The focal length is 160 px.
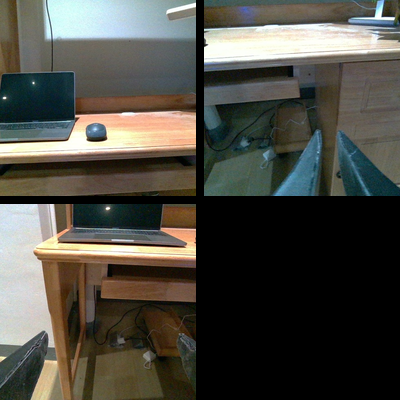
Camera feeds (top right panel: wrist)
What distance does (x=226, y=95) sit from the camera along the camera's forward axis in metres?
0.376

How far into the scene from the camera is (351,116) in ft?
1.481

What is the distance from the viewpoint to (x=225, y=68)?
35.2 cm

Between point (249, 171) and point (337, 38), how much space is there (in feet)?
3.007

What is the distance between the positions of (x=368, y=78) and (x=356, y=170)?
0.358m

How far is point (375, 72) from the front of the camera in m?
0.377

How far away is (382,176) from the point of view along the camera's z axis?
6.1 centimetres

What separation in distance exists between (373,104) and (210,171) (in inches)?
41.09

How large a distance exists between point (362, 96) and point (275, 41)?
0.281 m

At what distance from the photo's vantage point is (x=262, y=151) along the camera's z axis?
1.116m

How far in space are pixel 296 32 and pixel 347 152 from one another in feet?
1.836

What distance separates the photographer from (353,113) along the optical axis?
1.463 feet

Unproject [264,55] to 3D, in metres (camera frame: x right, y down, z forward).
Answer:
(-0.078, -0.089, 0.347)

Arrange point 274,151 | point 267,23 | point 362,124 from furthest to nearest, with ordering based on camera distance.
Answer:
point 274,151
point 267,23
point 362,124

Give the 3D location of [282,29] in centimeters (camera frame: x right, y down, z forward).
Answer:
(-7.4, -26.4, 63.6)

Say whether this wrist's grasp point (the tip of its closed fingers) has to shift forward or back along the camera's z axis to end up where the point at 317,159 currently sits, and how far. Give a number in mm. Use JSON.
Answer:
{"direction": "back", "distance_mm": 27}

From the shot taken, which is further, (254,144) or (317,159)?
(254,144)

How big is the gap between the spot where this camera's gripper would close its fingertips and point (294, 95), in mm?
299

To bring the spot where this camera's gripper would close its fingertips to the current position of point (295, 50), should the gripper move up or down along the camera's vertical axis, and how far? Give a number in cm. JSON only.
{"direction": "up", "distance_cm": 13.2}

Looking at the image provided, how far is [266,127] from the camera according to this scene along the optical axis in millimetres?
1327

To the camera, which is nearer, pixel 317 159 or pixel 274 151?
pixel 317 159

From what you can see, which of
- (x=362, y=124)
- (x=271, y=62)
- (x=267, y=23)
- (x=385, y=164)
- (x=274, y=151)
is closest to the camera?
(x=271, y=62)

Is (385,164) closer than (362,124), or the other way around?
(362,124)

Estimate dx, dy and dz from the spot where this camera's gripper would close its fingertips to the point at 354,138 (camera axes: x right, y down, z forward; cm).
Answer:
(15.1, 10.5, 40.4)

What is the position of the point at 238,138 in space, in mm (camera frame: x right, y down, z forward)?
(-469, 304, 1242)

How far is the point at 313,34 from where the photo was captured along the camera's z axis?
1.710ft

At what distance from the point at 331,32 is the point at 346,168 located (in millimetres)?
518
